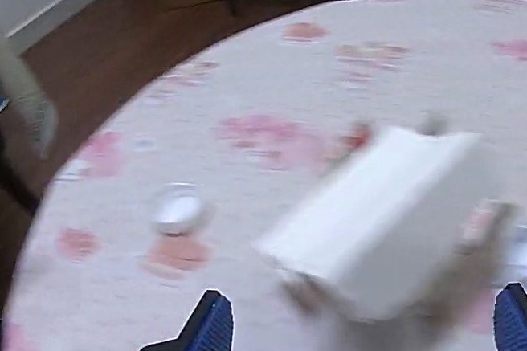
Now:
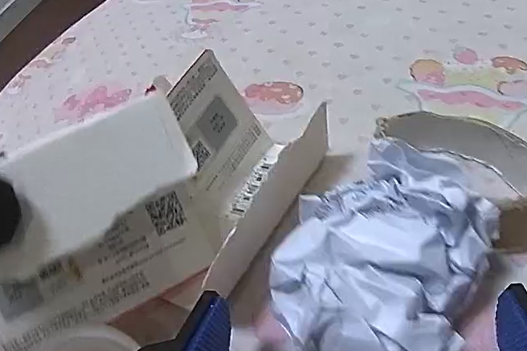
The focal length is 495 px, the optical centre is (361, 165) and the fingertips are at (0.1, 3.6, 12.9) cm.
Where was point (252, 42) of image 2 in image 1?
[411, 101]
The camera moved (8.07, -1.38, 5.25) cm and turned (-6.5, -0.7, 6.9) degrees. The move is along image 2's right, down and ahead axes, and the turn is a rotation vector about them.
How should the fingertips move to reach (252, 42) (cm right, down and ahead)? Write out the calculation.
Match in image 1: (411, 101)
Lens distortion: small
Corrected for the turn = (411, 101) rotated by (6.5, 0.7, -6.9) degrees = (407, 37)
Parallax in x = 407 - 252 = 155 px
Pixels from centre = 407 - 361 = 46 px
Depth = (focal length * move right - pixels from centre * move ahead) / parallax = (495 * 8.07 - 46 * 5.25) / 155 = (3994.65 - 241.5) / 155 = 3753.15 / 155 = 24.2 cm
Right of the camera ≈ -5.6 cm
Down from the camera ≈ -6.3 cm
From the fingertips = (right, down, depth) - fingertips = (-5.6, -6.3, 24.2) - (0.1, 3.6, 12.9) = (-5.7, -9.9, 11.3) cm
Between the fingers? no
